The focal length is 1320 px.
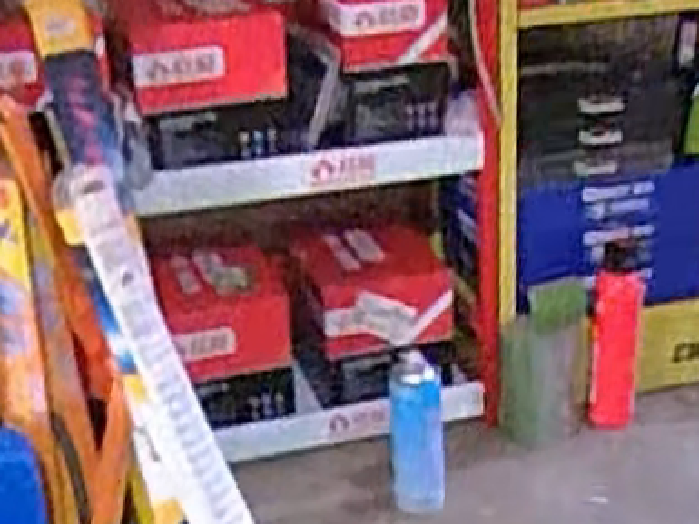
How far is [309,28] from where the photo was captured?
1.832m

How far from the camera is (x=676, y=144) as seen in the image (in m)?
2.144

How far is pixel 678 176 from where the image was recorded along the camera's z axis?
2.023m

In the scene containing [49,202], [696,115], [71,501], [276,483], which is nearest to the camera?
[49,202]

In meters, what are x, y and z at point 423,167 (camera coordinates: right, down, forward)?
(0.104, -0.132, 1.851)

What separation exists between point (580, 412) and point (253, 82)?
2.439 ft

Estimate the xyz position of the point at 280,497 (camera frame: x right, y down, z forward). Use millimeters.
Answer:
(-100, 343, 1907)

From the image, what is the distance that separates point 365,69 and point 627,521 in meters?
0.740

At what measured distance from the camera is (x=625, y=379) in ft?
6.646

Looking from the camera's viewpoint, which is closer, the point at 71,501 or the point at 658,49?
the point at 71,501

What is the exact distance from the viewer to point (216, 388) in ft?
6.368

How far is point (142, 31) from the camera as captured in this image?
66.72 inches

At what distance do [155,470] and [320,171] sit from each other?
463 mm

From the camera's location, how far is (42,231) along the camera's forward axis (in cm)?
151.5

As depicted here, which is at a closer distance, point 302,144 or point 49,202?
point 49,202

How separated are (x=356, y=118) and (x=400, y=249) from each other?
0.214 m

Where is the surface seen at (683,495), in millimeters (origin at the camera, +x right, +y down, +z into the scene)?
(480, 336, 1885)

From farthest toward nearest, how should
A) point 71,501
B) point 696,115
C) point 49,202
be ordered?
point 696,115
point 71,501
point 49,202

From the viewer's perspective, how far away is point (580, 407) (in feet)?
6.749

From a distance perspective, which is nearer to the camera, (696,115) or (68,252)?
(68,252)

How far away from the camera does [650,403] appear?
6.727 ft

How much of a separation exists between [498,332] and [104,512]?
669 millimetres

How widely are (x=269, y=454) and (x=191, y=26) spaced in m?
0.631
